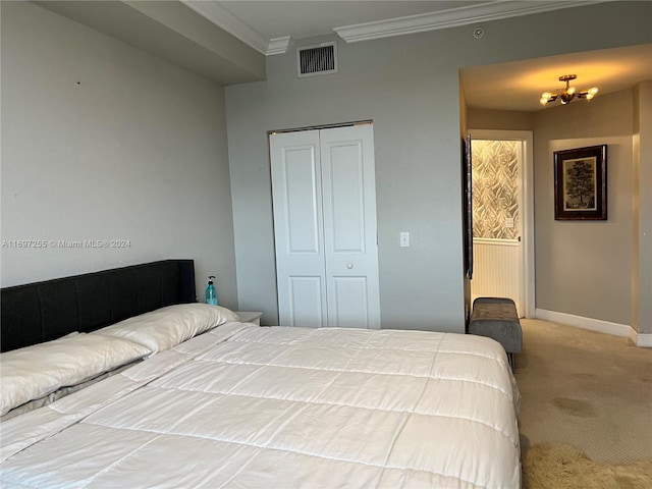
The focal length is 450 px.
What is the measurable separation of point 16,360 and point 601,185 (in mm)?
4939

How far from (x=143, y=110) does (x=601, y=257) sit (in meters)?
4.44

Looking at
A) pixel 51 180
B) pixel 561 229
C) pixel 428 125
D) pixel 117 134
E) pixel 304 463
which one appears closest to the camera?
pixel 304 463

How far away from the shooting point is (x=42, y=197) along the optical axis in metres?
2.15

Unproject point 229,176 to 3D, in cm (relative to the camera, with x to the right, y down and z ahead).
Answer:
(-82, -58, 381)

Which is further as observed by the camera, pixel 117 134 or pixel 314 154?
pixel 314 154

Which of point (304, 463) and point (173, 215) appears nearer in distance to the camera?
point (304, 463)

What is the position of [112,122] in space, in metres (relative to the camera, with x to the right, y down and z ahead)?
(-1.23, -0.70, 2.59)

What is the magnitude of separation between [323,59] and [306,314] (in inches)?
80.8

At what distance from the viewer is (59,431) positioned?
145cm

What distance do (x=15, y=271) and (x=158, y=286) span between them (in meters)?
0.82

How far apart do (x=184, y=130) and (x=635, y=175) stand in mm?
4005

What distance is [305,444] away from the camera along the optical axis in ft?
4.29

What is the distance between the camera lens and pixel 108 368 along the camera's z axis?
72.4 inches

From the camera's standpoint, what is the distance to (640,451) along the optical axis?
2381mm

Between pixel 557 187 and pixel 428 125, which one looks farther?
pixel 557 187

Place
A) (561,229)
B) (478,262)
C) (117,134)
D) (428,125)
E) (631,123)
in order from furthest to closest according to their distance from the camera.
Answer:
(478,262), (561,229), (631,123), (428,125), (117,134)

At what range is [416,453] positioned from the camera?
47.9 inches

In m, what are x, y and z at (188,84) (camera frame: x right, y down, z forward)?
(-1.01, -1.18, 3.29)

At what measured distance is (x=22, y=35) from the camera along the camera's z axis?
207cm

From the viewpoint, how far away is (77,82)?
7.77 feet

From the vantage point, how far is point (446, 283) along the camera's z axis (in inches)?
132

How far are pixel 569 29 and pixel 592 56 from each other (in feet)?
1.00
